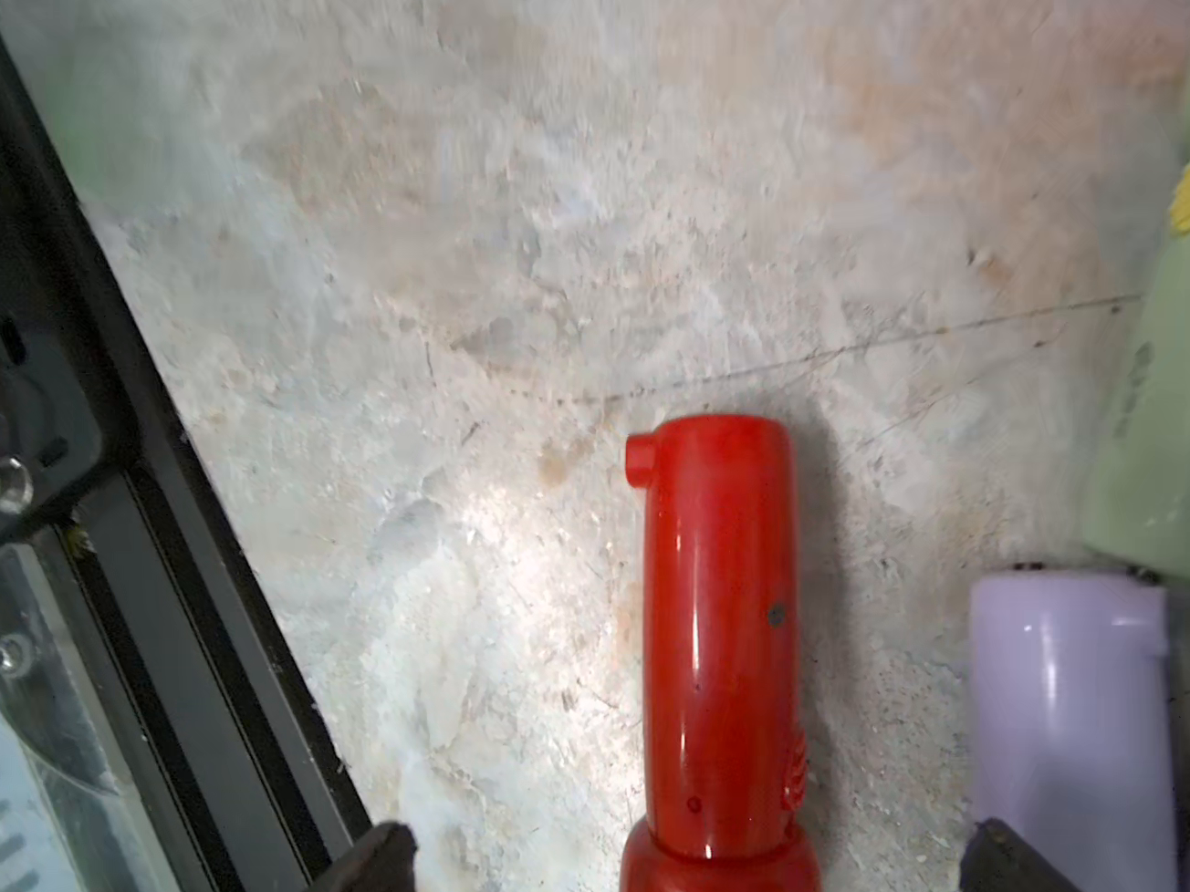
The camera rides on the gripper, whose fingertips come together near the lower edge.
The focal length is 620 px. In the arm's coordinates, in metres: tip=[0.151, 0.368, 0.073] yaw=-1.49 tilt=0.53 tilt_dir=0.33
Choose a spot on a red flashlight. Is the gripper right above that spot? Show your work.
Red flashlight: at (723, 886)
Going straight down, the gripper lands at: (700, 778)
Error right in the image ≈ 0.006 m
Error up in the image ≈ -0.019 m
Image right, in the arm's axes = (cos(yaw), sin(yaw)) = (cos(-1.49), sin(-1.49)) = (0.081, -0.997)
Image up, in the arm's axes = (-sin(yaw), cos(yaw)) = (0.997, 0.081)
Move = error right × image right + error up × image up = 0.006 × (0.081, -0.997) + (-0.019) × (0.997, 0.081) = (-0.018, -0.008) m
Goal = tip + move = (0.151, 0.368) + (-0.018, -0.008) = (0.133, 0.360) m
Distance to move = √((-0.018)² + (-0.008)²) = 0.01970 m
Lined up (within 0.02 m)? 0.01970 < 0.02, so yes
